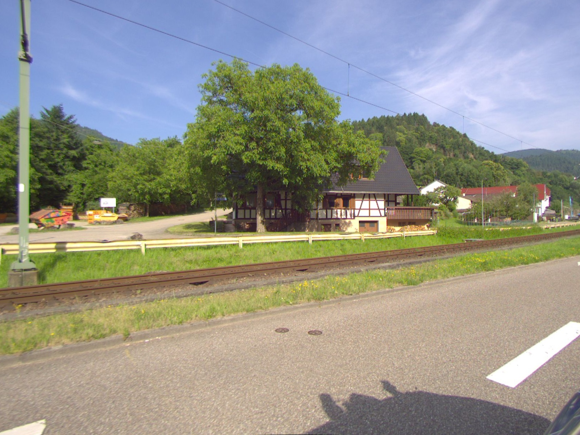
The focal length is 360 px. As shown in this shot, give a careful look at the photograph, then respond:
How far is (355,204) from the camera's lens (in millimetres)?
35299

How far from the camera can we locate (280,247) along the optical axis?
16.1m

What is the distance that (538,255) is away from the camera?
1254cm

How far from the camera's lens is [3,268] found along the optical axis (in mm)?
10351

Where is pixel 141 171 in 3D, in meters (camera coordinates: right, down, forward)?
(-18.78, -5.59, 45.93)

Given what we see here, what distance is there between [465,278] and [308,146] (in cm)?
1714

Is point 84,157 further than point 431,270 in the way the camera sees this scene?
Yes

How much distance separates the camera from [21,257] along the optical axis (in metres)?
11.4

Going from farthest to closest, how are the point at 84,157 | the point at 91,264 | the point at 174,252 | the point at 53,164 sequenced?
1. the point at 84,157
2. the point at 53,164
3. the point at 174,252
4. the point at 91,264

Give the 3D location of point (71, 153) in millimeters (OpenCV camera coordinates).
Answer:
(-39207, -11152, 65825)

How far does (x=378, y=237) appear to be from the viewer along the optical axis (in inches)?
840

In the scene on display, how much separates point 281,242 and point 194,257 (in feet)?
15.5

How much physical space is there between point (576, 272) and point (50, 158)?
7413 centimetres

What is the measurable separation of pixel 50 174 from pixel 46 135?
7.62 meters

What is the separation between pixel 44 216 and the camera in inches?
1283

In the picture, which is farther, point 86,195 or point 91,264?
point 86,195

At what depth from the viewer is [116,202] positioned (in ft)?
154

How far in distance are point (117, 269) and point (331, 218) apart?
25.2m

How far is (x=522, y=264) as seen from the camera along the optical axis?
36.2 ft

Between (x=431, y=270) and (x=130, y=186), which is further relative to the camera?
(x=130, y=186)

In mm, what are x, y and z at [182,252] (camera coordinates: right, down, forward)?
(-4081, 1278, 13774)

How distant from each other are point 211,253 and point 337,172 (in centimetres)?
1895

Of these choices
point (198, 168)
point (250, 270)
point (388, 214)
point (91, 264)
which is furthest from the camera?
point (388, 214)
